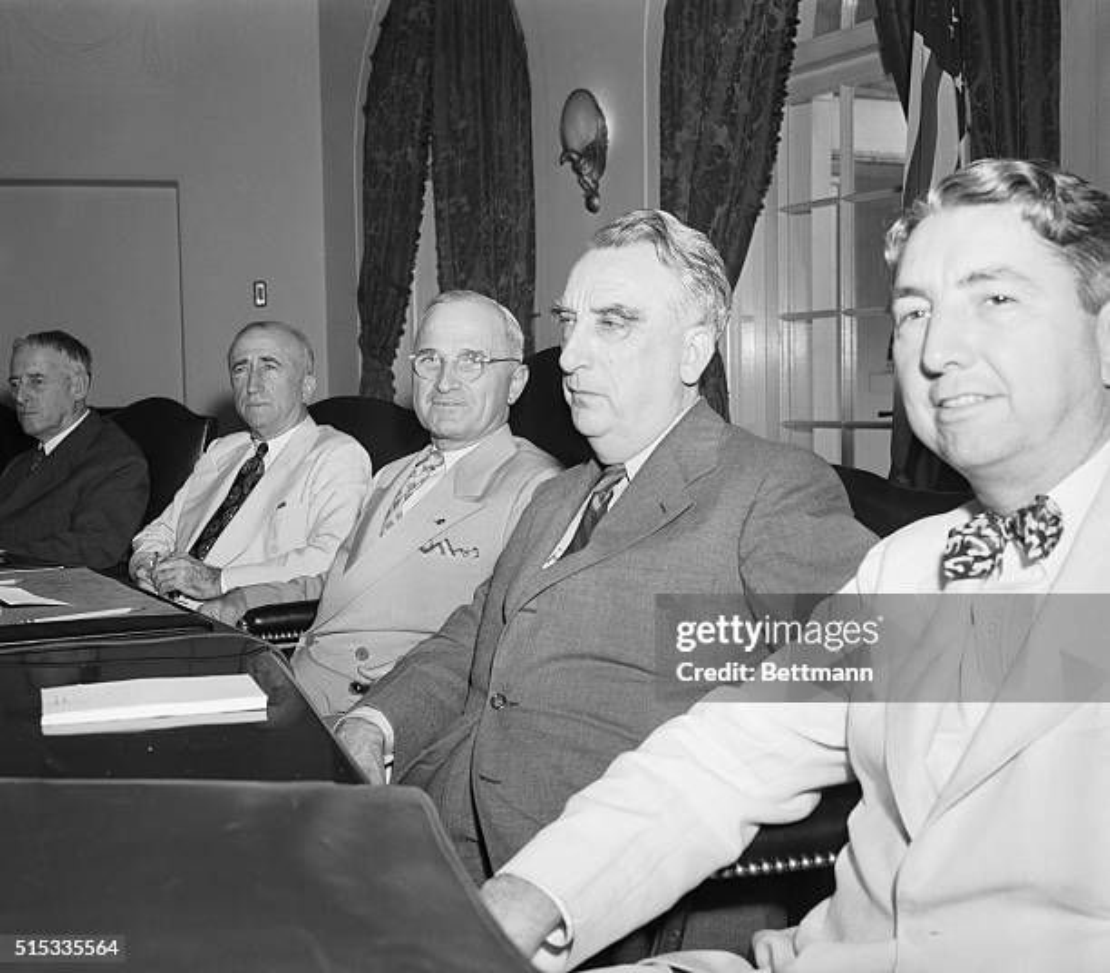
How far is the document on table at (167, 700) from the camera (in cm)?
157.8
